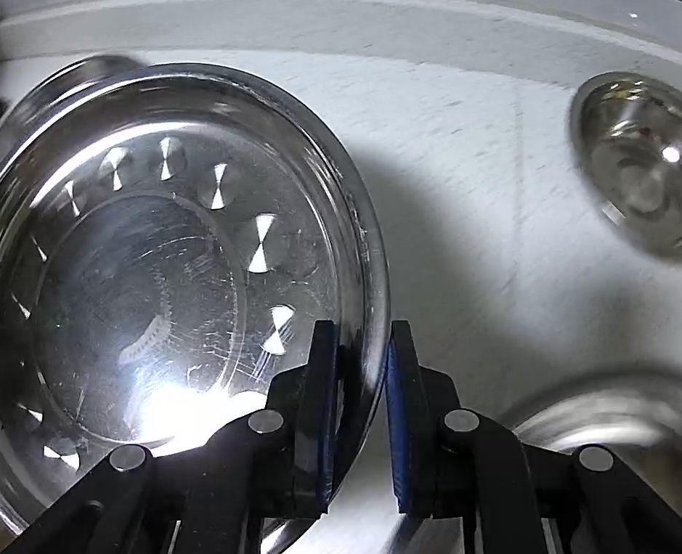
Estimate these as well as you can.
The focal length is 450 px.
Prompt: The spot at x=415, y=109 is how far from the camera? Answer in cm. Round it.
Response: The spot at x=415, y=109 sits about 26cm away.

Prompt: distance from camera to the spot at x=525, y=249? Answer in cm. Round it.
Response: Its depth is about 22cm.

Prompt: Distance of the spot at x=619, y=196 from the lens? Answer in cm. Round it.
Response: 22cm.

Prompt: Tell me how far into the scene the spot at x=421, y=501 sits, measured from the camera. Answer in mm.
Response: About 70mm from the camera.

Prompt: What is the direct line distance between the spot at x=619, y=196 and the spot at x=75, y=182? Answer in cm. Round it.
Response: Close to 28cm.

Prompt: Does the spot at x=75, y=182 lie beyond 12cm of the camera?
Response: yes

